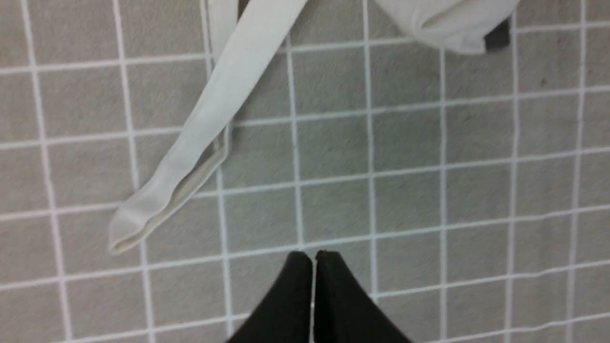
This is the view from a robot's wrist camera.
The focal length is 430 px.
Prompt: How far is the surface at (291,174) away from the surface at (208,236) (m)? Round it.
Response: approx. 0.06 metres

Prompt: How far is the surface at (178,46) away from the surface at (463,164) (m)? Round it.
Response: approx. 0.19 metres

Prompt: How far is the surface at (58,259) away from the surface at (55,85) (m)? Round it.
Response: approx. 0.10 metres

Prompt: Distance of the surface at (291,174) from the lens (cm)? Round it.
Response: approx. 27 centimetres

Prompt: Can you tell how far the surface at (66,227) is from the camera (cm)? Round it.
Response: approx. 25 centimetres

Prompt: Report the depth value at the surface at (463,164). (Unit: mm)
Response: approx. 282 millimetres

